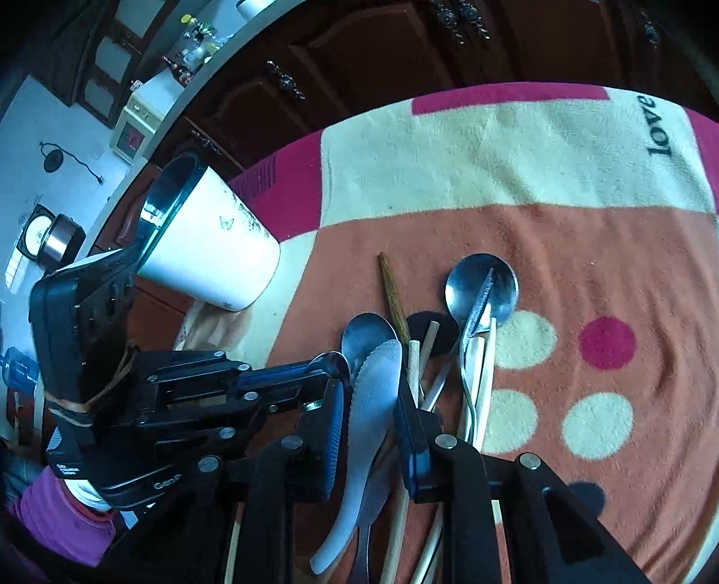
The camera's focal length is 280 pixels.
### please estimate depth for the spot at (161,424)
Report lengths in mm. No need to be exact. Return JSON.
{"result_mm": 99}

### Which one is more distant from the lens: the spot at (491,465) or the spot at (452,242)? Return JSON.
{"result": "spot at (452,242)"}

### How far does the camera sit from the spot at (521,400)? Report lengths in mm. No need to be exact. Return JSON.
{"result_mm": 112}

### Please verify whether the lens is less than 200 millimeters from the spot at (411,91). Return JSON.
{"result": false}

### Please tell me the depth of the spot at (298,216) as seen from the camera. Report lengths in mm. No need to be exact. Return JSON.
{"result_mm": 251}

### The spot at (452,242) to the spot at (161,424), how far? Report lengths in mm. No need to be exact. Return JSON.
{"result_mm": 192}

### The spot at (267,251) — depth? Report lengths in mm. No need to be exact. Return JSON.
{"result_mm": 244}

